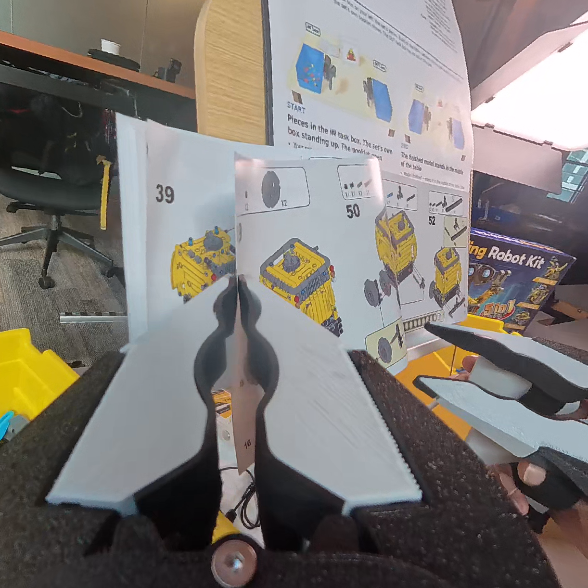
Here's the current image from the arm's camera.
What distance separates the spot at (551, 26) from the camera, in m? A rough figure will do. 3.56 m
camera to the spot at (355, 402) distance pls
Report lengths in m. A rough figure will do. 0.08 m
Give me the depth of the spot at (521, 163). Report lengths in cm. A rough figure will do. 69 cm
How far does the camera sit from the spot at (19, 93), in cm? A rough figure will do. 181 cm
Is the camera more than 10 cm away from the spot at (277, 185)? yes
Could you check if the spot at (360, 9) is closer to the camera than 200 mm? no
